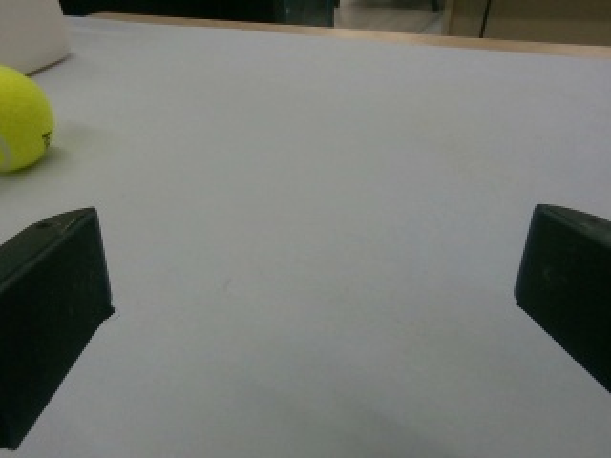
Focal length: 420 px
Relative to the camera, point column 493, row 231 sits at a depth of 19.4 cm.
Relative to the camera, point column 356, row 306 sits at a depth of 16.6 cm.
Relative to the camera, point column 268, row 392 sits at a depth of 14.0 cm.
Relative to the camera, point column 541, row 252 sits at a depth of 8.6 cm.
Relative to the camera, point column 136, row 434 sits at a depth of 13.1 cm.
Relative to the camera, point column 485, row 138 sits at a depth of 25.9 cm.
